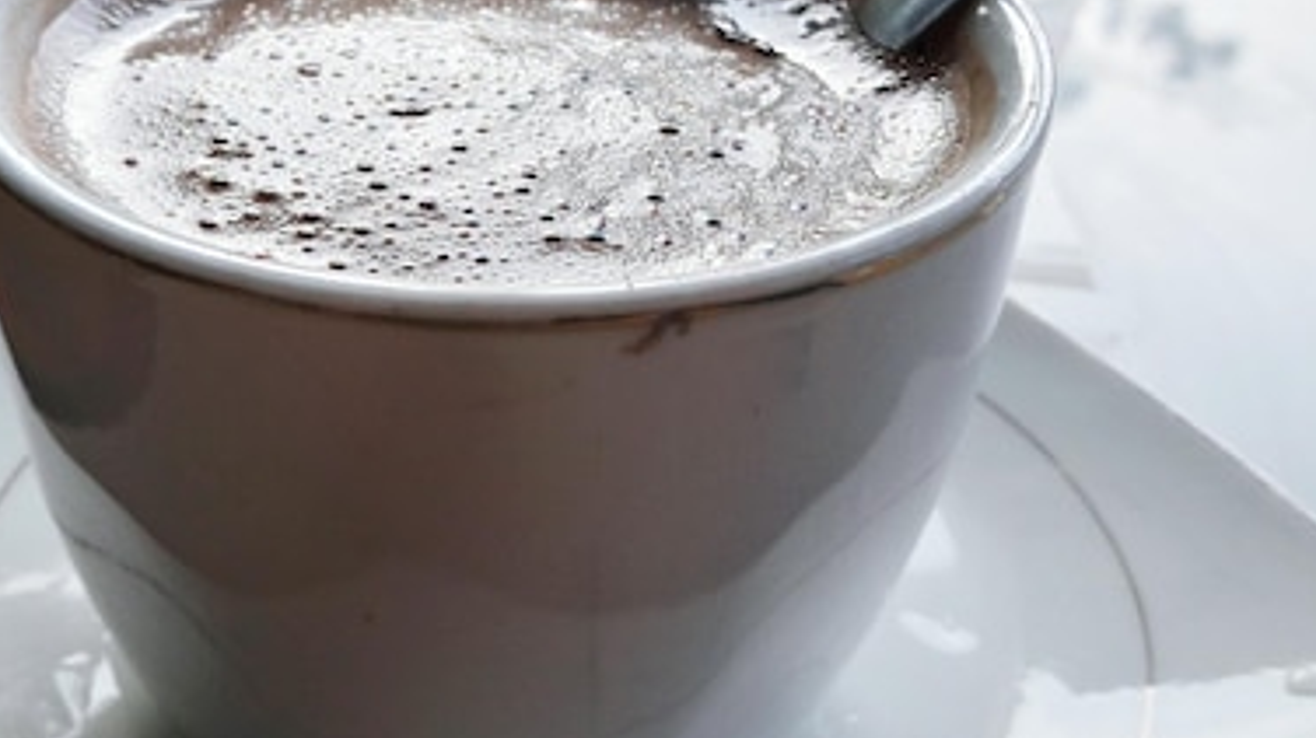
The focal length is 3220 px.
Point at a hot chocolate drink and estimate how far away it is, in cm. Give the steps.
Position in the image: (491, 106)
Edges: (36, 85), (967, 120)
Size in pixels = sqrt((967 - 36)^2 + (120 - 85)^2) = 932 px
True size ≈ 7.6 cm
Distance from the camera = focal length * true size / size in pixels = 3220 * 7.6 / 932 = 26.3 cm
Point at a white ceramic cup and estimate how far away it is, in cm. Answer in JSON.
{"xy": [474, 438], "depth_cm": 23.3}
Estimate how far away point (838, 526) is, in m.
0.242
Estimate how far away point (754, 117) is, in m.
0.262
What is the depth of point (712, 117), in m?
0.262
